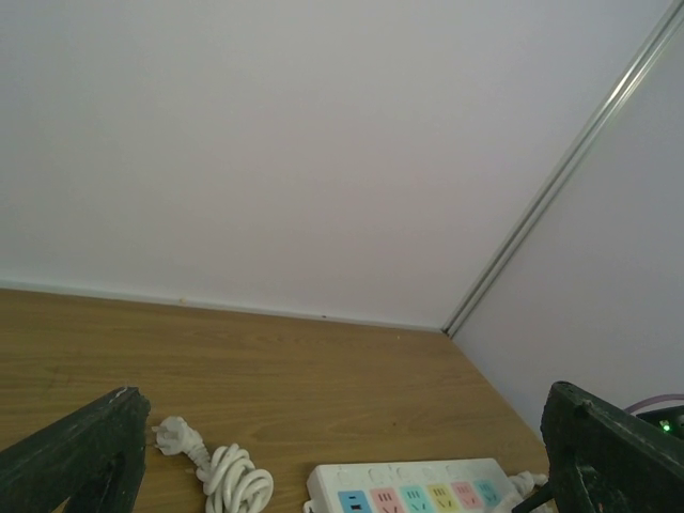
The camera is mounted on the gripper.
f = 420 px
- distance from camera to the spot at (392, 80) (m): 0.589
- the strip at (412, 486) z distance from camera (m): 0.476
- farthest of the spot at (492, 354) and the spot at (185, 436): spot at (492, 354)
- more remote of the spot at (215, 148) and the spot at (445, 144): spot at (445, 144)
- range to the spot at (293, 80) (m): 0.526
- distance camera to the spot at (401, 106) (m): 0.620
